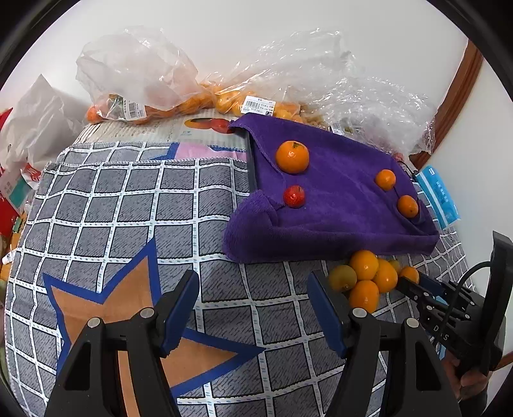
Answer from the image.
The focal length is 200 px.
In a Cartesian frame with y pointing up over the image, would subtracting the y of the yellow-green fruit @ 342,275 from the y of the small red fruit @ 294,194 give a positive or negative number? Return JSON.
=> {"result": "positive"}
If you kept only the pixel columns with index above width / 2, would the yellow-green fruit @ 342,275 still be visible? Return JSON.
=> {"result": "yes"}
